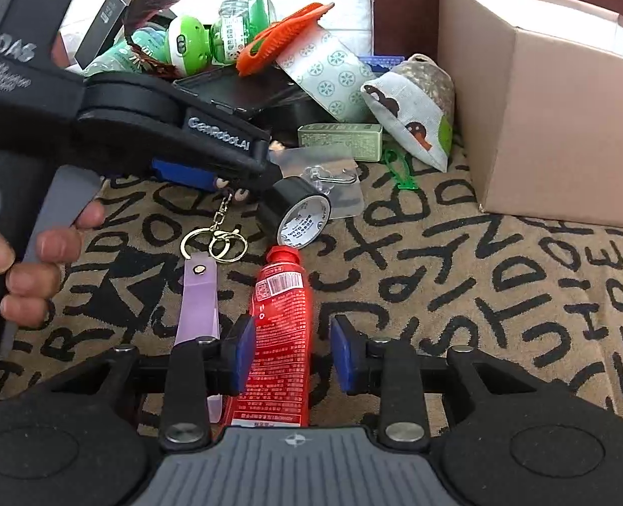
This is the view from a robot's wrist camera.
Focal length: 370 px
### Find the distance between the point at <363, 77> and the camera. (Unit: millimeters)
About 255 millimeters.

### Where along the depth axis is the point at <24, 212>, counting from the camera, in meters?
Roughly 0.106 meters.

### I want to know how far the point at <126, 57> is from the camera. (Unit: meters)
It's about 0.259 meters away.

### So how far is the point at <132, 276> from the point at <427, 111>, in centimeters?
approx 22.8 centimeters

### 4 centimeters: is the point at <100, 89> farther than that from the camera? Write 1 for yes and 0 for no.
1

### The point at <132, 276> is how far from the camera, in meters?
Approximately 0.205 meters.

